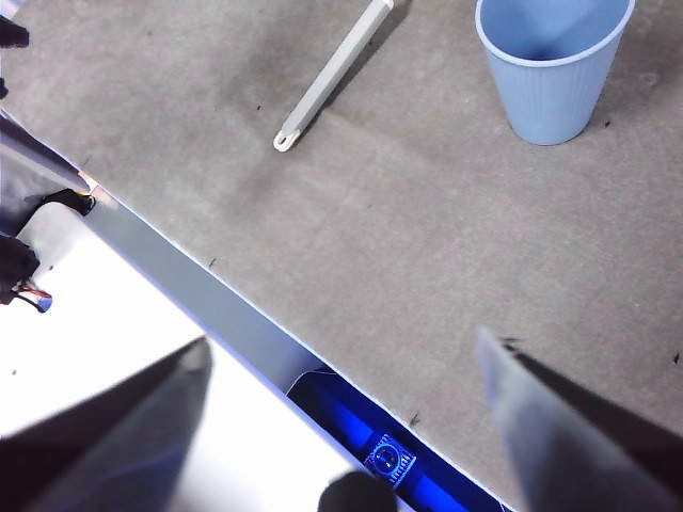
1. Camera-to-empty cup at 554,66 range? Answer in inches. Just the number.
10.2
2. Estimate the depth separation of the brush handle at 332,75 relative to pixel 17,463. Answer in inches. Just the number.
14.6
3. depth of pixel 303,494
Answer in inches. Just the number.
12.9
